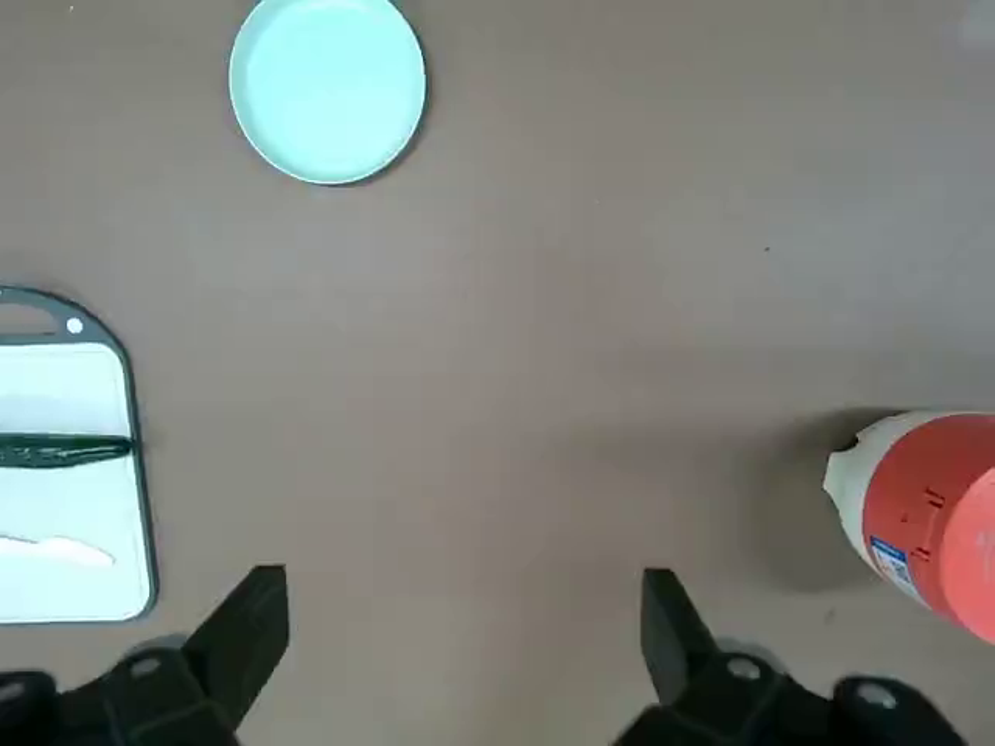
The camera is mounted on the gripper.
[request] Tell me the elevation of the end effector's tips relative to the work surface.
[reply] 459mm
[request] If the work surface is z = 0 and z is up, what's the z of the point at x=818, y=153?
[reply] 0mm
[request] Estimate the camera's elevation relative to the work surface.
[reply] 606mm
